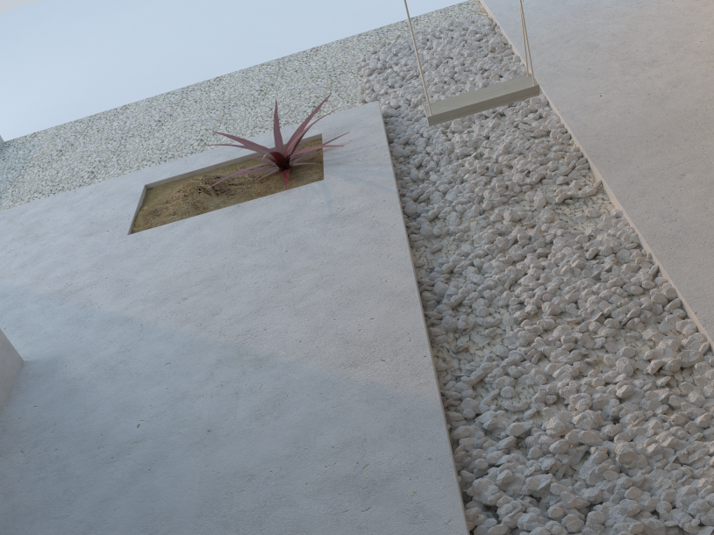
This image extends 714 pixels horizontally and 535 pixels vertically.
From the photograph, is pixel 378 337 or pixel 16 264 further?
pixel 16 264

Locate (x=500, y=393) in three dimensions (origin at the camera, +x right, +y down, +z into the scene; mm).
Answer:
(458, 401, 2439)

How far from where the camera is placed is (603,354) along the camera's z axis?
8.05ft

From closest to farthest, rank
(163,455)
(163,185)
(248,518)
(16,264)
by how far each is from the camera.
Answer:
(248,518), (163,455), (16,264), (163,185)

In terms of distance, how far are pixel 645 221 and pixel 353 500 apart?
157 centimetres

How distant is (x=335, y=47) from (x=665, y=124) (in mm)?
2892

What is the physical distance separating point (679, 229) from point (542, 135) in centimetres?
112

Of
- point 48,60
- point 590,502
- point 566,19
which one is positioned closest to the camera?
point 590,502

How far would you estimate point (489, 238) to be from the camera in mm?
3133

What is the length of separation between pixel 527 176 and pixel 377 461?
1756 millimetres

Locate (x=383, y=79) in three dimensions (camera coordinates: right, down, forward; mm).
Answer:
(165, -1140, 4886)

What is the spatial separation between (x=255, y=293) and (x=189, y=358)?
0.40 metres

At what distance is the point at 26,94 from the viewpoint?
970cm

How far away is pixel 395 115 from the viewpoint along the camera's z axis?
173 inches

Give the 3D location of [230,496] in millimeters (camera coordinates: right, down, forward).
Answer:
(-375, 675, 2233)

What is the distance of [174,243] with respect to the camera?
3.67 meters

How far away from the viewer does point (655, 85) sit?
3.76m

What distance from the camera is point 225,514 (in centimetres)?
218

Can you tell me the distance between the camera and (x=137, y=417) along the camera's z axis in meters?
2.67

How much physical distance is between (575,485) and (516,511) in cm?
19

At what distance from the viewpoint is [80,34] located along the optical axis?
11.5 m

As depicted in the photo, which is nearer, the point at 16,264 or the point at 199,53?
the point at 16,264

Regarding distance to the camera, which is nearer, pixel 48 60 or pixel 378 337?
pixel 378 337
